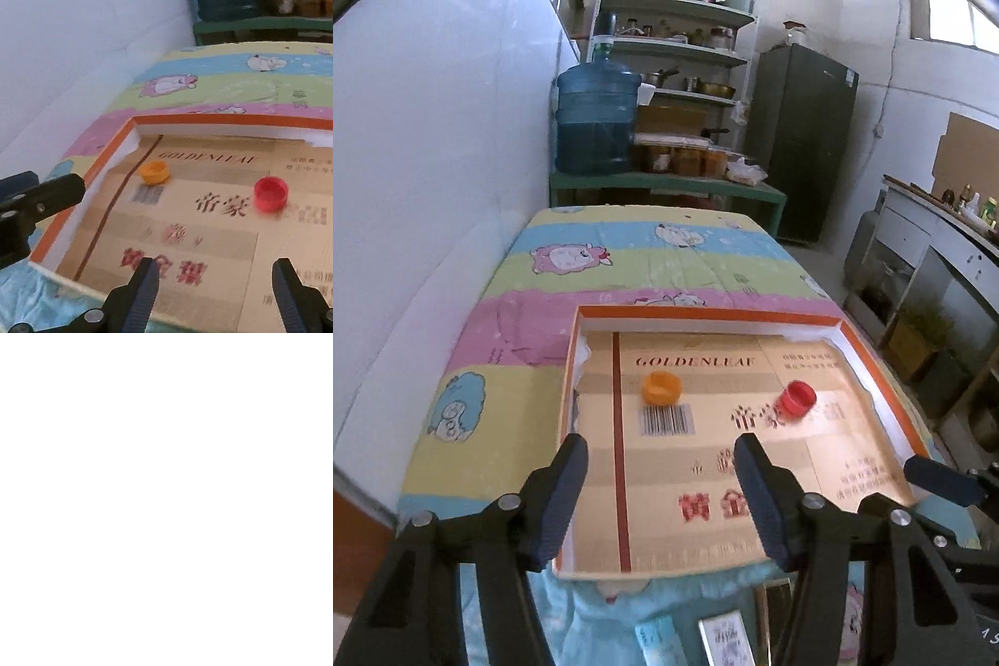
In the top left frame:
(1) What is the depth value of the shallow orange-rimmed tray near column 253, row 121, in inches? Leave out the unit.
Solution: 11
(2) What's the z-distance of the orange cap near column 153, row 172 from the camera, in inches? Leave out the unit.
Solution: 11
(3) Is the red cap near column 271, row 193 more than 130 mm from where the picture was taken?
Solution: Yes.
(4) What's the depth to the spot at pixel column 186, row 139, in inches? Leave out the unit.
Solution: 13
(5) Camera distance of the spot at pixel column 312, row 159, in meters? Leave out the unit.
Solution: 0.25
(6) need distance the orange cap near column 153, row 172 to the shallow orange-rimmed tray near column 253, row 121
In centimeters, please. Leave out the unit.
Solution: 12
